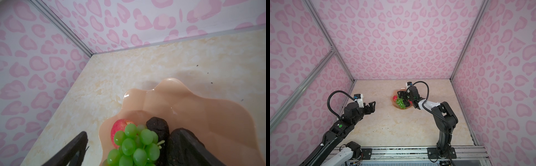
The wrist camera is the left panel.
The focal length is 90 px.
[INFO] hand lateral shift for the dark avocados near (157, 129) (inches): right: 1.8
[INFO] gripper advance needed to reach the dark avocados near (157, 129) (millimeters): 49
